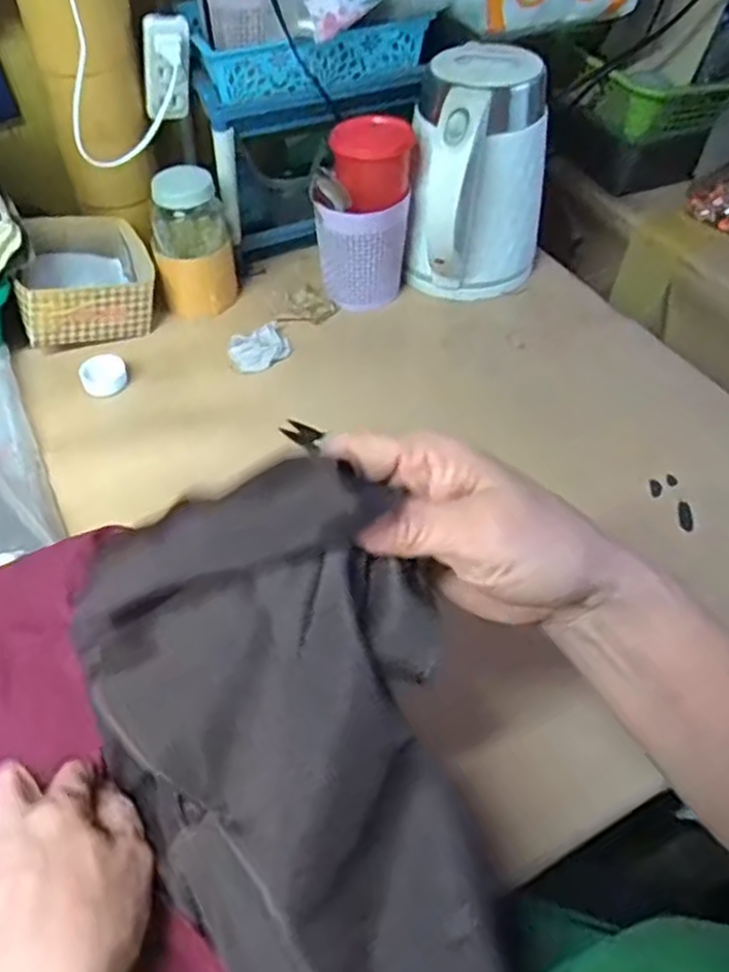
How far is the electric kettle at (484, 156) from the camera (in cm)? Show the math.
Edges: (483, 42), (471, 301)
Physical size: about 25.8 cm
Size in the image = sqrt((483 - 471)^2 + (301 - 42)^2) = 259 px
Focal length: about 730 px
Depth = focal length * physical size / size in the image = 730 * 25.8 / 259 = 72.7 cm
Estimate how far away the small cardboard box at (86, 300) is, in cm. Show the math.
Edges: (13, 281), (155, 281)
Physical size: about 14.9 cm
Size in the image = 155 - 13 = 142 px
Depth = focal length * physical size / size in the image = 730 * 14.9 / 142 = 76.6 cm
